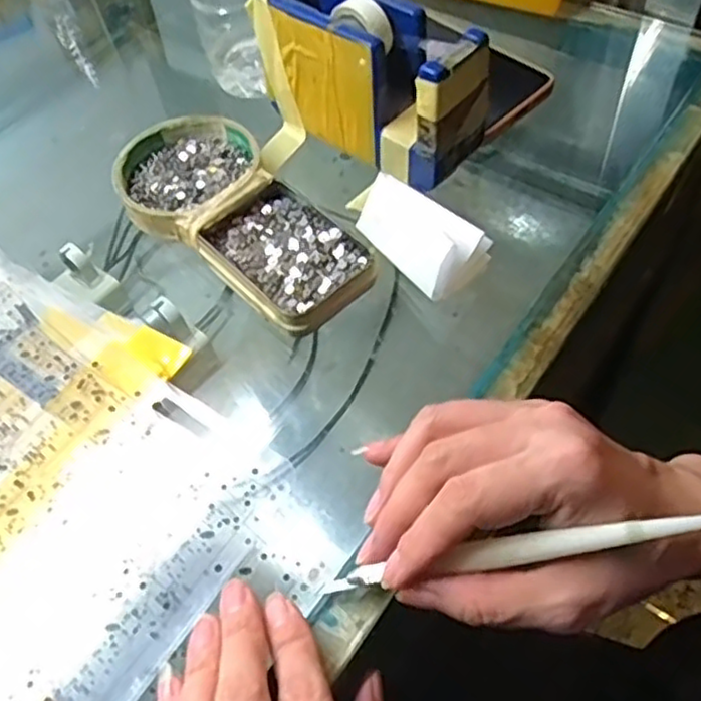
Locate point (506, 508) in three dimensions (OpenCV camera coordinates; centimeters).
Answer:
(5.3, 5.3, 24.2)

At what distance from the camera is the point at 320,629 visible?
280mm

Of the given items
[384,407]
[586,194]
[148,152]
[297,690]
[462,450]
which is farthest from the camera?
[586,194]

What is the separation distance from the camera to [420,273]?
35.8 centimetres

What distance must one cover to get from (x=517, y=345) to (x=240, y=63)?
27.7 cm

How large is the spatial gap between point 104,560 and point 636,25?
0.479 m

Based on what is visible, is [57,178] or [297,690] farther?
[57,178]

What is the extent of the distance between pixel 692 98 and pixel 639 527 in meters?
0.313

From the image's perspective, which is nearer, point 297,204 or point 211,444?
point 211,444

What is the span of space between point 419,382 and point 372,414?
4.4cm

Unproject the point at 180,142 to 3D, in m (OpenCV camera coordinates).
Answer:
(-0.105, -0.128, 0.432)

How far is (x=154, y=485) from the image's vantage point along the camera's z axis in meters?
0.303

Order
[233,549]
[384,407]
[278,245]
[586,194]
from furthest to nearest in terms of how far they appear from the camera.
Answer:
[586,194]
[384,407]
[278,245]
[233,549]

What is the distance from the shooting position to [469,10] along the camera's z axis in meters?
0.537

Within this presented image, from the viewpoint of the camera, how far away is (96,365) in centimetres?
34.0

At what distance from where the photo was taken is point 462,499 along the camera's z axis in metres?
0.246

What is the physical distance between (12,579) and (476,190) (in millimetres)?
494

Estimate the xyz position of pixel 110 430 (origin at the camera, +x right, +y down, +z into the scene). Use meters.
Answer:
(-0.107, 0.036, 0.319)

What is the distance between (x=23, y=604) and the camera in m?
0.278

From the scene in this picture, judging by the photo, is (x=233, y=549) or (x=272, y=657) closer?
(x=272, y=657)

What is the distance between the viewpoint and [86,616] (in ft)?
0.902

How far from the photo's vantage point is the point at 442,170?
38.7cm

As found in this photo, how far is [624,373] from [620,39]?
82.8 centimetres
